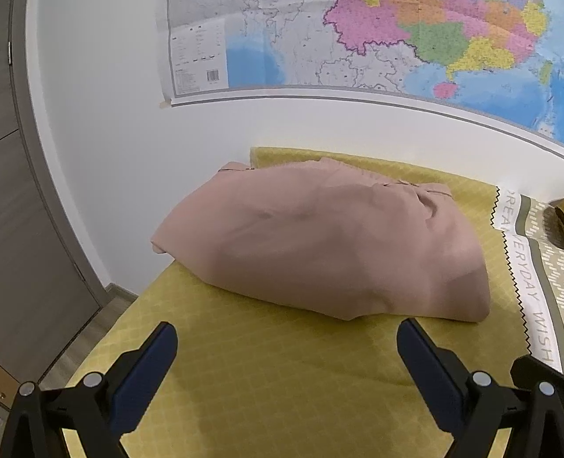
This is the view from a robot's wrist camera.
How do pixel 390,45 and pixel 320,422 compare, which is closer to the camera? Answer: Pixel 320,422.
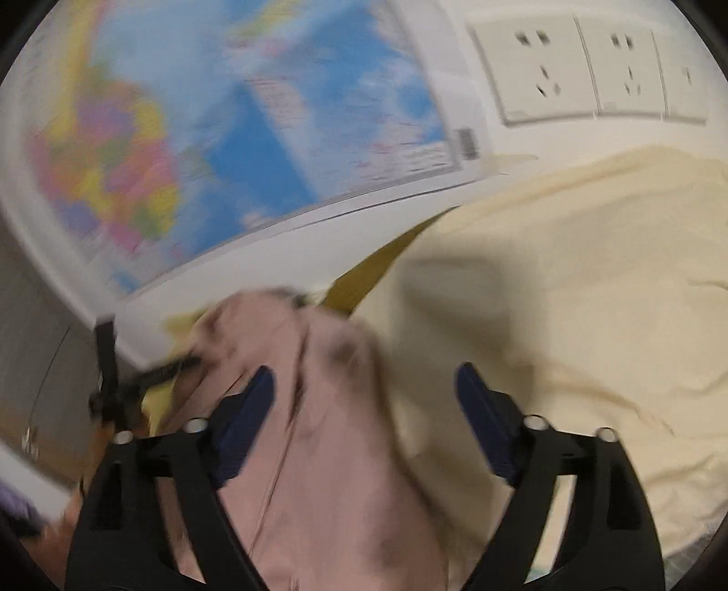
How do pixel 554,393 and pixel 350,265 compare, which is closer to the camera? Answer: Pixel 554,393.
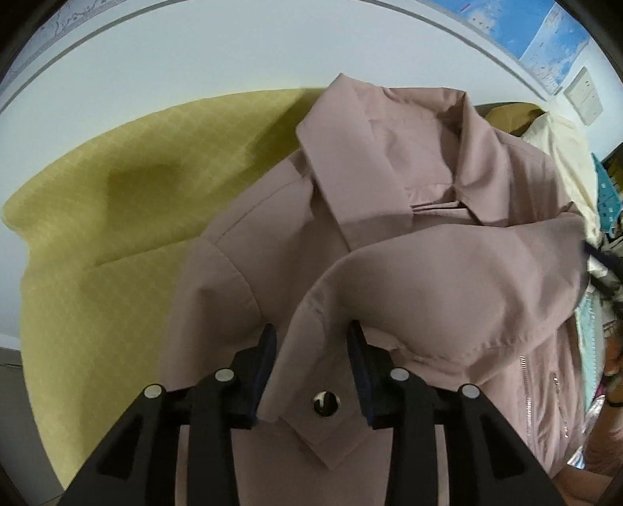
How do pixel 223,142 and pixel 116,331 compare, which is closer to the camera? Answer: Pixel 116,331.
